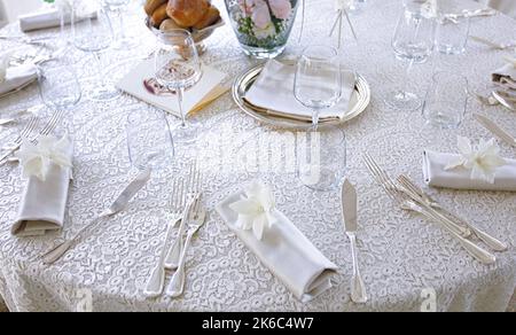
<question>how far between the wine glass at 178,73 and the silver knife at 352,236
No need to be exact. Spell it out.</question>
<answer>thirty-eight centimetres</answer>
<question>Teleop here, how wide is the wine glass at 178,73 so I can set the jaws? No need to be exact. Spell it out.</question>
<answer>seven centimetres</answer>
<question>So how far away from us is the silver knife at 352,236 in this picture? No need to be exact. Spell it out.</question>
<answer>one hundred one centimetres</answer>
